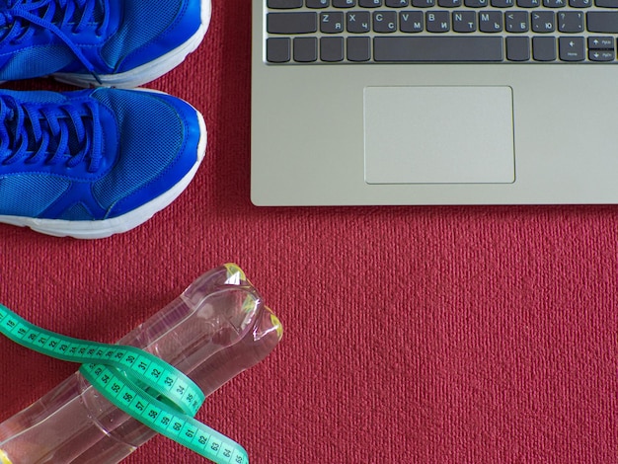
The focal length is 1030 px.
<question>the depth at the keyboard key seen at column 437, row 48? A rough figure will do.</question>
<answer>29in</answer>
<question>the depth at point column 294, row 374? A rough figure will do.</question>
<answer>30in</answer>
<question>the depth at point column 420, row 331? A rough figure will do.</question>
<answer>30in</answer>
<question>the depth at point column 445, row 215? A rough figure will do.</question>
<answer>30in</answer>
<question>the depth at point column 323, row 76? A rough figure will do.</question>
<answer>29in</answer>
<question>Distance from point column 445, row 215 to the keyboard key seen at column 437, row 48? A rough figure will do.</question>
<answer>5in</answer>
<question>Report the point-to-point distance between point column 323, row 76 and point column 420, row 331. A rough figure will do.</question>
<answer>8in</answer>
